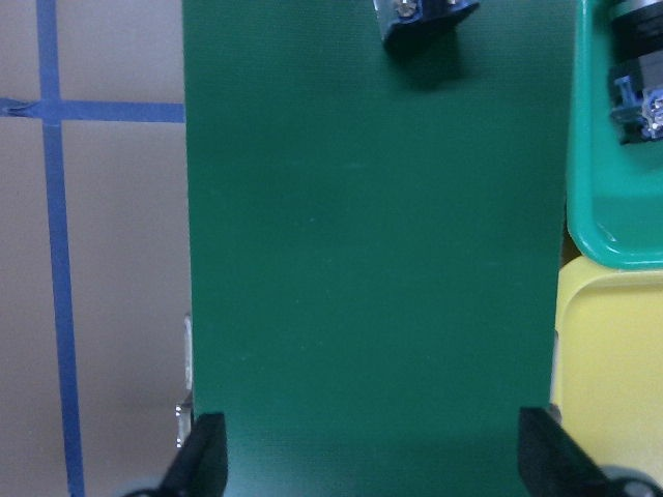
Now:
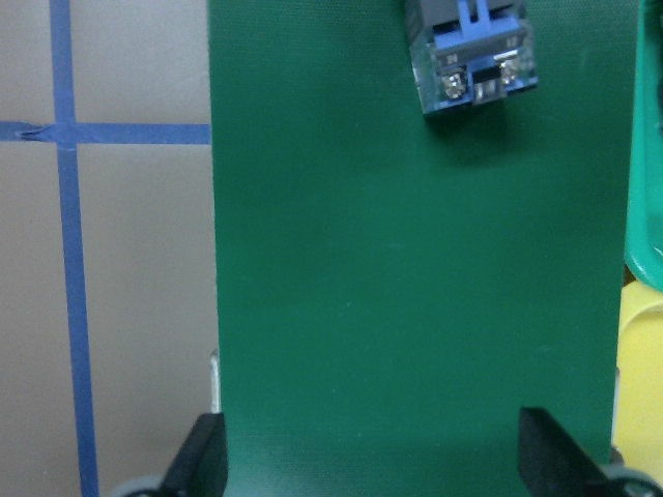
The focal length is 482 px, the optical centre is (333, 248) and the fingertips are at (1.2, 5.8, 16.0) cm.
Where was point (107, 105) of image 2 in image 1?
[90, 83]
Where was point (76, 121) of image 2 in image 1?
[61, 98]
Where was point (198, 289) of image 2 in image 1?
[176, 261]
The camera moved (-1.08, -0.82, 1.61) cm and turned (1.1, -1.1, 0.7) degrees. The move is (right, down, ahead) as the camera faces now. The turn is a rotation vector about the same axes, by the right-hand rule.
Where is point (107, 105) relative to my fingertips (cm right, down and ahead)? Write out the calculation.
Match in image 1: (90, 83)
Lens distortion: small
Corrected for the turn = (90, 83) rotated by (-1.1, 1.1, -0.7) degrees = (101, 98)
Disparity in y = 98 − 105 = -7 px, too small to triangulate
Depth by eye ≈ 23.9 cm
Right of the camera = (x − centre x) × depth / focal length = (107 − 333) × 23.9 / 482 = -11.2 cm
Down from the camera = (y − centre y) × depth / focal length = (105 − 248) × 23.9 / 482 = -7.1 cm
Offset = (right, down, depth) − fingertips = (-11.2, -7.1, 23.9) − (1.2, 5.8, 16.0) = (-12.4, -12.9, 7.9) cm
If I closed now, would that point be between the fingertips? no
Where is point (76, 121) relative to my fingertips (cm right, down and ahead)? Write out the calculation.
Match in image 1: (61, 98)
Lens distortion: small
Corrected for the turn = (61, 98) rotated by (-1.1, 1.1, -0.7) degrees = (73, 113)
Disparity in y = 113 − 121 = -8 px, too small to triangulate
Depth by eye ≈ 24.0 cm
Right of the camera = (x − centre x) × depth / focal length = (76 − 333) × 24.0 / 482 = -12.8 cm
Down from the camera = (y − centre y) × depth / focal length = (121 − 248) × 24.0 / 482 = -6.3 cm
Offset = (right, down, depth) − fingertips = (-12.8, -6.3, 24.0) − (1.2, 5.8, 16.0) = (-14.0, -12.1, 8.0) cm
If I closed now, would that point be between the fingertips? no
